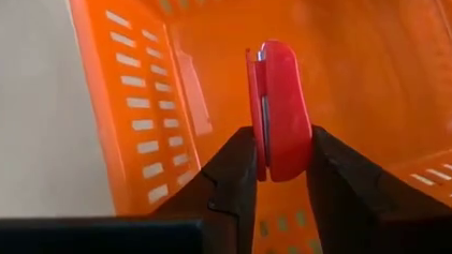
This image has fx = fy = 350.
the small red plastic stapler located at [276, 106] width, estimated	1.5 cm
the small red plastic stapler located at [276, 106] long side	3.8 cm
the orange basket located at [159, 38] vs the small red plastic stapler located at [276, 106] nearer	the small red plastic stapler
